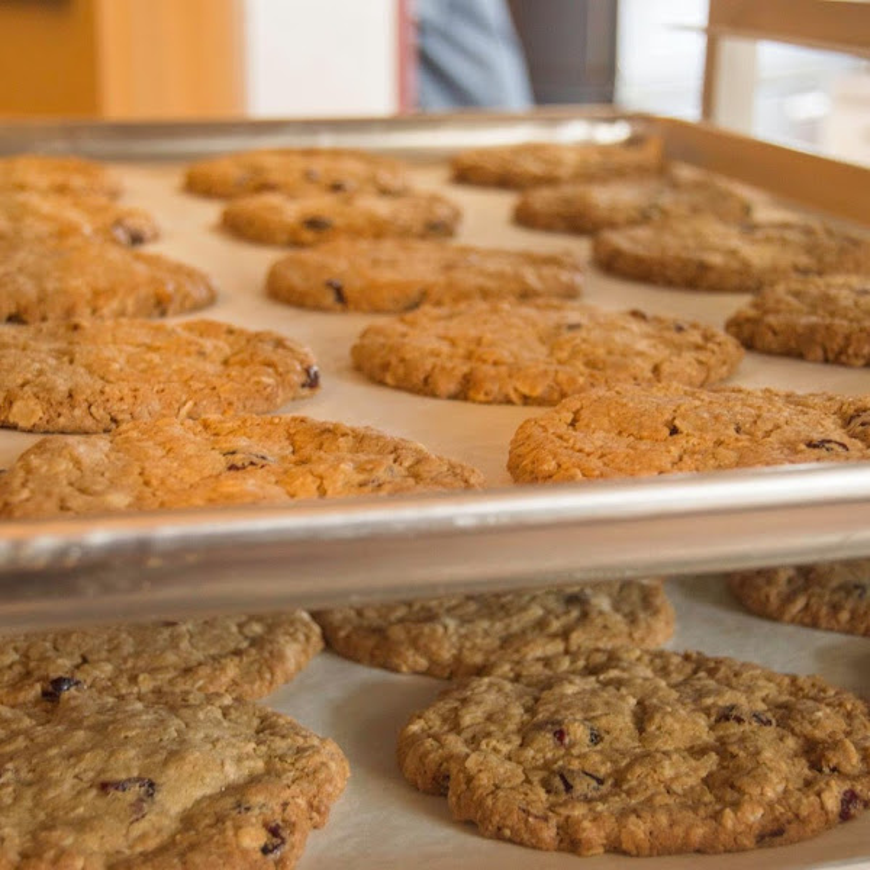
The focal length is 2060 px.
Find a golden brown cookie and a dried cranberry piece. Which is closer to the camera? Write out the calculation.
Golden brown cookie: pixel (537, 351), depth ≈ 54.6 cm
Dried cranberry piece: pixel (129, 785), depth ≈ 42.7 cm
Comparison: 42.7 < 54.6
Closer to the camera: dried cranberry piece
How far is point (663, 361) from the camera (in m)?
0.538
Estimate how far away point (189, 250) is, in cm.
68.0
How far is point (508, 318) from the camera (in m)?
0.574
